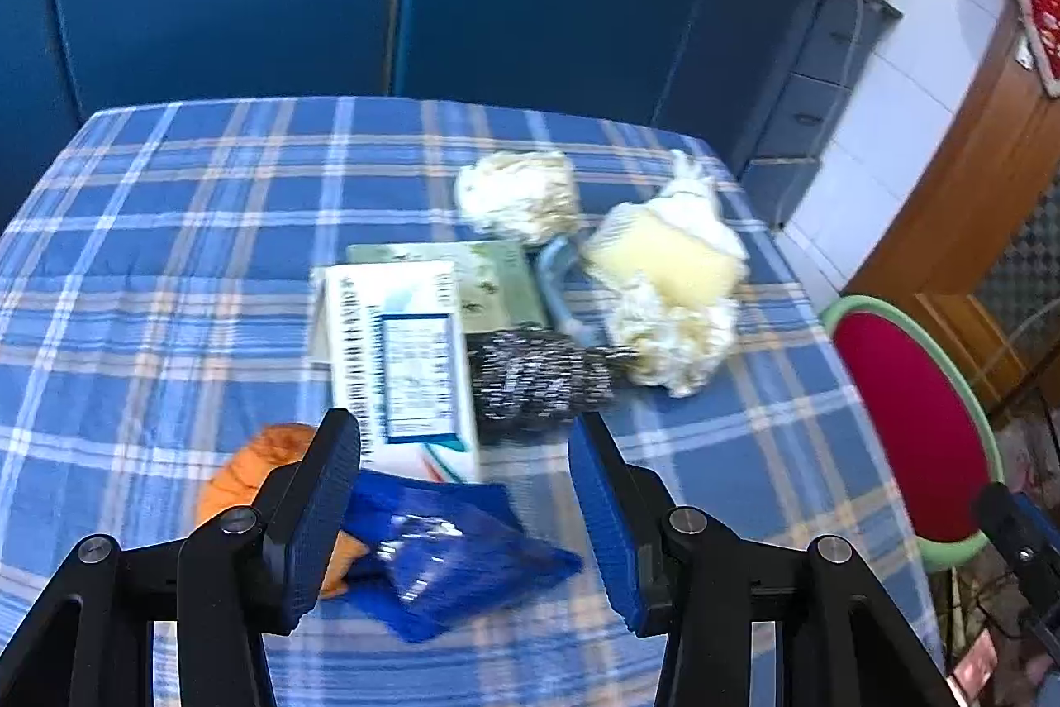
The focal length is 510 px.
Based on the image, is the steel scourer less than 3 inches across? Answer yes or no.
Answer:
Yes
Vertical direction only, in the image: which way is the green box at pixel (480, 278) from the blue wrapper, up or down?
Answer:
Up
The white carton at pixel (396, 360) is the target. Which way does the yellowish bag at pixel (670, 269) have to move in the image to reach it, right or left?
Answer:
Left
